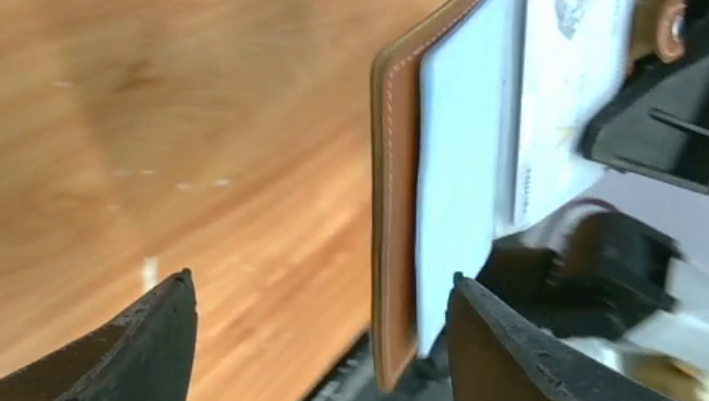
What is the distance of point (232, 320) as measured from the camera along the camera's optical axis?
0.343m

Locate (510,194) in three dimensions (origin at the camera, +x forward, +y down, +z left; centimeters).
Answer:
(22.8, -0.2, -5.3)

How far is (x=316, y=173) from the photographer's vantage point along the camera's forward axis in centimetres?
40.4

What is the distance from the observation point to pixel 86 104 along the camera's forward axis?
278 mm

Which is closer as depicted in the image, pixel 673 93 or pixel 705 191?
pixel 673 93

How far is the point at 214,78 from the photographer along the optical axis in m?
0.339

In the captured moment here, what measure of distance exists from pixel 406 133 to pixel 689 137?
0.183m

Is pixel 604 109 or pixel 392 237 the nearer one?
pixel 392 237

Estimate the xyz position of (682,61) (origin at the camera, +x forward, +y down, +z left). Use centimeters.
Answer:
(25.6, -5.3, -12.5)

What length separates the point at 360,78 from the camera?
44.7 cm

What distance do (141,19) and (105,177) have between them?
77mm

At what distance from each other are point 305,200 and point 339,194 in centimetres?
3.4

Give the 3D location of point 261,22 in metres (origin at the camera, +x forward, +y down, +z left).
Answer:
(0.370, -0.100, 0.053)

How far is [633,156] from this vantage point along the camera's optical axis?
262mm

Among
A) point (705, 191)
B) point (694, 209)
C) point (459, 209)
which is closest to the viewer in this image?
point (459, 209)

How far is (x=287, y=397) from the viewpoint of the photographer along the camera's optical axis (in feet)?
1.230

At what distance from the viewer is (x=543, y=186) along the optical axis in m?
0.238

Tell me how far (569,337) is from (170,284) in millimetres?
422

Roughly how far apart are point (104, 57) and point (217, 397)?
0.174 meters

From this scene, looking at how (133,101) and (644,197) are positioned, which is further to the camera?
(644,197)

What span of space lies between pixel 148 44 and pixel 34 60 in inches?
2.29

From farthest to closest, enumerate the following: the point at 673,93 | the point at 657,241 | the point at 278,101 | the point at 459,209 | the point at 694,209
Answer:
the point at 694,209 → the point at 657,241 → the point at 278,101 → the point at 673,93 → the point at 459,209

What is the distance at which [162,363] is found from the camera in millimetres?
113
